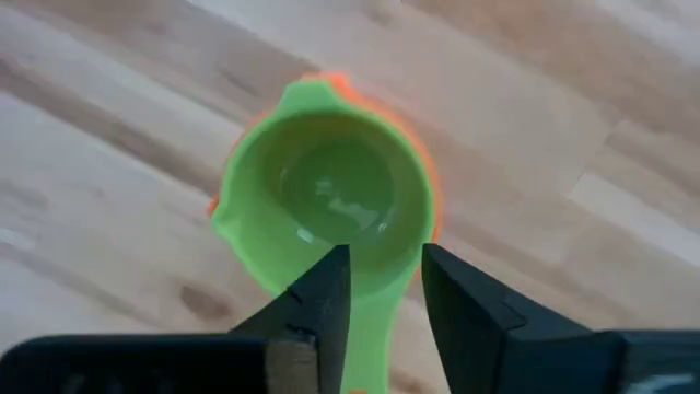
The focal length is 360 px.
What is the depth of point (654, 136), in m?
0.17
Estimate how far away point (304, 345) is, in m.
0.05
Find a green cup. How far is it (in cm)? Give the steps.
Location: (323, 213)
Endpoints: (270, 291), (433, 165)
Size in pixels = sqrt((433 - 270)**2 + (291 - 165)**2) = 206 px
Physical size ~ 9.9 cm
Depth = focal length * physical size / size in pixels = 360 * 9.9 / 206 = 17.3 cm
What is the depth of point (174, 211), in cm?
20.2
